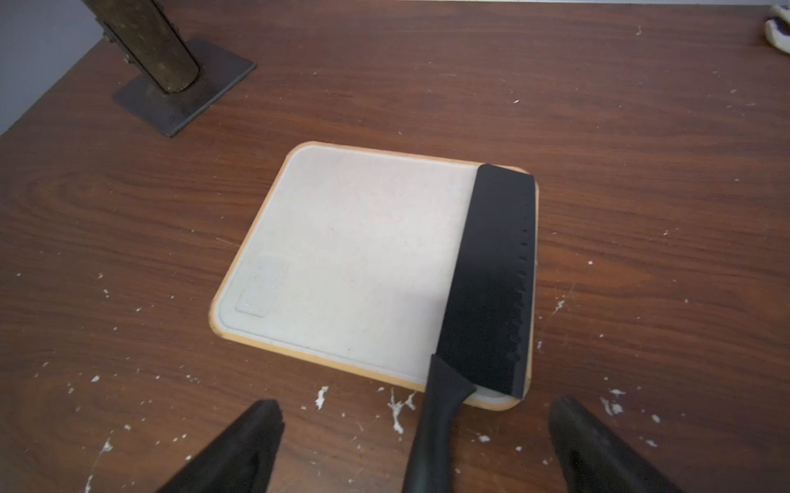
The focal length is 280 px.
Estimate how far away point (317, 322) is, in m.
0.228
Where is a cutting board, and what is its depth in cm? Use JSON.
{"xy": [333, 291], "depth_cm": 23.8}
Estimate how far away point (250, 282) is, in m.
0.248
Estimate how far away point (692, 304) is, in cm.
21.4
